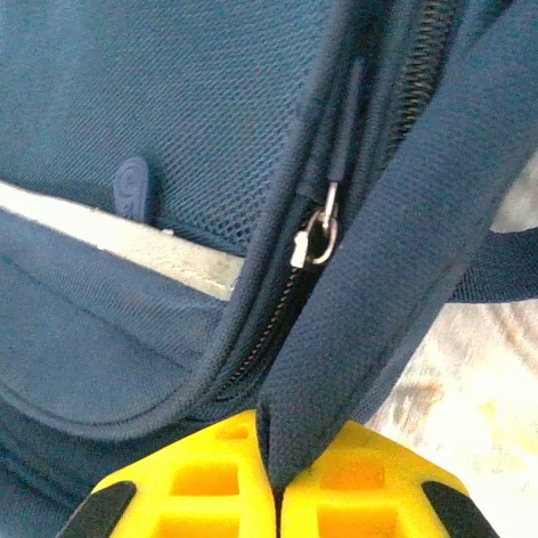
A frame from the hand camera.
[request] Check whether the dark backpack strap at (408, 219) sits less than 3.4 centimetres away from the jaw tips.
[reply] no
